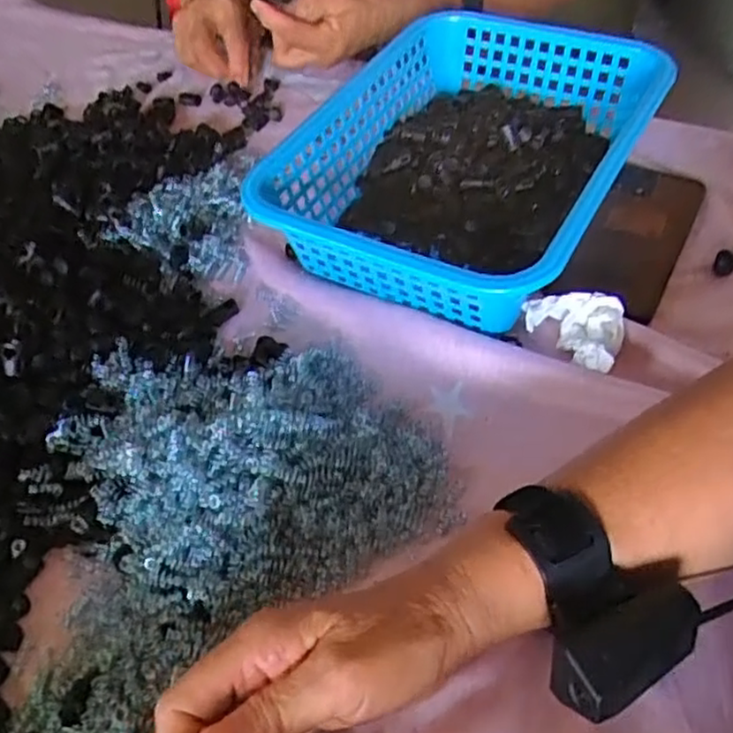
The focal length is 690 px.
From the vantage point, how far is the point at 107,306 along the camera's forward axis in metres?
0.471

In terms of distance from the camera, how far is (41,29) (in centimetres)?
82.7

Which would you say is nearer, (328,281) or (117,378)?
(117,378)

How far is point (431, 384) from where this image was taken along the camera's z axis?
443 millimetres

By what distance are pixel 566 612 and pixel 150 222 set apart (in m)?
0.402

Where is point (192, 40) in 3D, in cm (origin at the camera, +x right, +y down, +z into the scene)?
(-16.7, -31.3, 67.5)

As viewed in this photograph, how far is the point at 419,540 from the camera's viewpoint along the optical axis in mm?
374

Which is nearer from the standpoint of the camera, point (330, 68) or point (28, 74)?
point (330, 68)

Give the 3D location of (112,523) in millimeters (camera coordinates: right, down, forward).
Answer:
(-140, 87, 388)

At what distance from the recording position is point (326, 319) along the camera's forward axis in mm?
484

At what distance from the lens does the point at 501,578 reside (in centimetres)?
29.8

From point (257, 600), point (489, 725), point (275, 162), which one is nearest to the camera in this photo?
point (489, 725)

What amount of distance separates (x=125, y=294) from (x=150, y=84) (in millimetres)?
355

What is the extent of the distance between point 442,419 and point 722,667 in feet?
0.649

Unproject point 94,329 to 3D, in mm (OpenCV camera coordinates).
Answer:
(-172, -23, 446)

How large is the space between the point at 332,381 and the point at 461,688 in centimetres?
19.6

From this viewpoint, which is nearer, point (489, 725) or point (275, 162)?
point (489, 725)

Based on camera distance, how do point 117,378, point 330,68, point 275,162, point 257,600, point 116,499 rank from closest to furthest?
point 257,600, point 116,499, point 117,378, point 275,162, point 330,68

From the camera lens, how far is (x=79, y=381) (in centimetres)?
43.1

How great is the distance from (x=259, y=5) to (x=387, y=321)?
33.3 cm

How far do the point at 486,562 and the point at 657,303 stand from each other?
10.03 inches

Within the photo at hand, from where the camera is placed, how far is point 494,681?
1.051 ft

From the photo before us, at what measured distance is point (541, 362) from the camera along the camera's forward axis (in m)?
0.428
